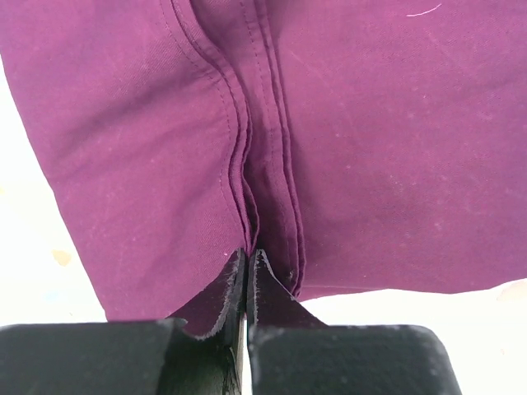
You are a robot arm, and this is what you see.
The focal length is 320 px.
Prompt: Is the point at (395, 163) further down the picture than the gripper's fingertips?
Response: No

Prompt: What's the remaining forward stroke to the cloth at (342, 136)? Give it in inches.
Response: About 1.9 in

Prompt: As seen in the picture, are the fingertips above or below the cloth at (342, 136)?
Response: Below

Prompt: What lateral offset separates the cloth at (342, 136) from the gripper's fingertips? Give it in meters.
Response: 0.045 m right

